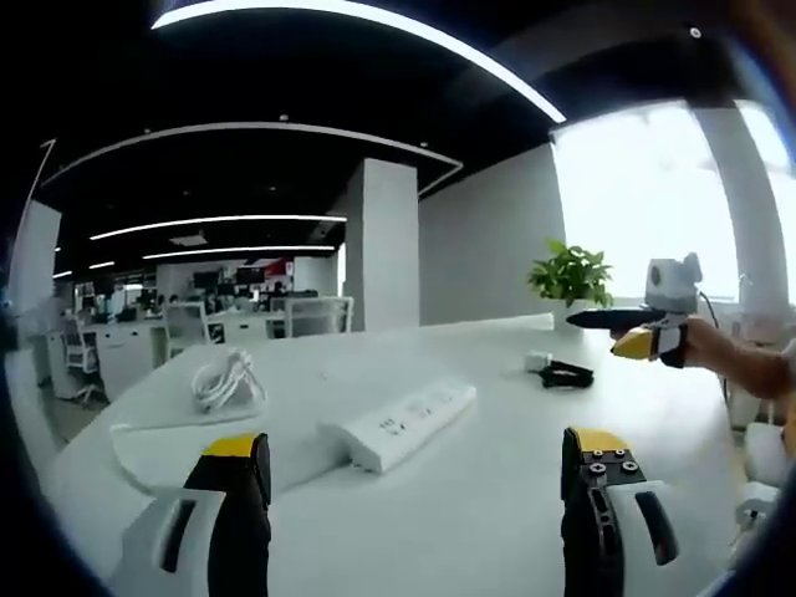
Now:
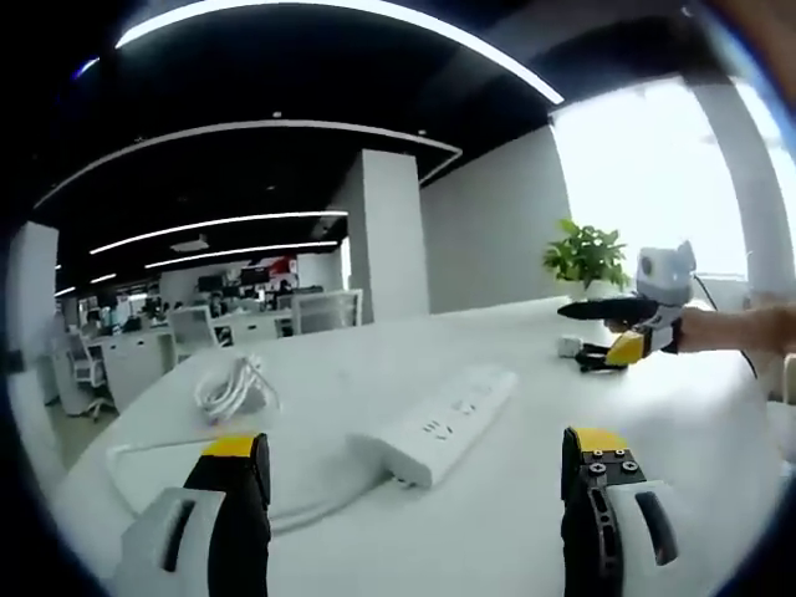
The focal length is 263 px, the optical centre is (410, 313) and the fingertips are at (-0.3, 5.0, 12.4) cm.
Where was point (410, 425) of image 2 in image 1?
[372, 421]
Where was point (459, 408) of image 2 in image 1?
[417, 411]
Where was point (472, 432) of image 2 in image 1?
[425, 431]
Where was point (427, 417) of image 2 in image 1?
[387, 416]
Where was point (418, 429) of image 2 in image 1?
[378, 425]
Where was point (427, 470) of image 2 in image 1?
[379, 458]
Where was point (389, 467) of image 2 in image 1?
[350, 454]
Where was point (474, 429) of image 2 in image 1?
[427, 429]
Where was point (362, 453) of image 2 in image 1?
[330, 441]
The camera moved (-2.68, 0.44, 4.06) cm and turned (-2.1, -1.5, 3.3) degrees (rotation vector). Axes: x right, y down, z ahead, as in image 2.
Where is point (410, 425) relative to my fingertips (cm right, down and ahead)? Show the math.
Match in image 1: (372, 421)
Lens distortion: too large to triangulate
Estimated depth: about 21.3 cm
Right of the camera: about 0.1 cm
Down from the camera: about 9.7 cm
From the fingertips = (right, down, depth) - fingertips = (0.1, 9.7, 21.3) - (-0.3, 5.0, 12.4) = (0.4, 4.7, 8.9) cm
Between the fingers? no
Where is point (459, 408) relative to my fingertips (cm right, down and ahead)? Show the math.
Match in image 1: (417, 411)
Lens distortion: too large to triangulate
Estimated depth: about 23.9 cm
Right of the camera: about 4.8 cm
Down from the camera: about 9.1 cm
From the fingertips = (right, down, depth) - fingertips = (4.8, 9.1, 23.9) - (-0.3, 5.0, 12.4) = (5.1, 4.1, 11.5) cm
Between the fingers? no
